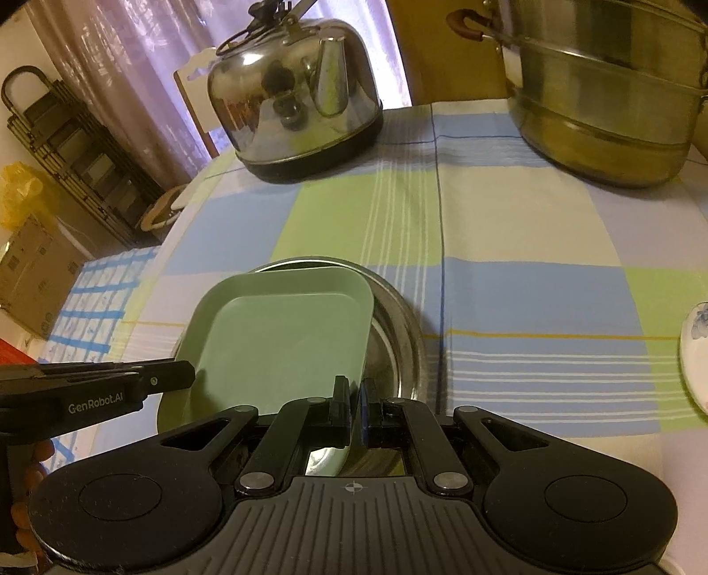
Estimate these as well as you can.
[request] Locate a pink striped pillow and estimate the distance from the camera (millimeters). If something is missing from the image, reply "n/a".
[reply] n/a
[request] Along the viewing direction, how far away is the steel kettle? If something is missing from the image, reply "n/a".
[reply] 334mm
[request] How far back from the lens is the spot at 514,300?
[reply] 233mm
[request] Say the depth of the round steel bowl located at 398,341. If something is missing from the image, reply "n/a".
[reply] 213mm
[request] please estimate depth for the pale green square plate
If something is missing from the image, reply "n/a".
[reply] 188mm
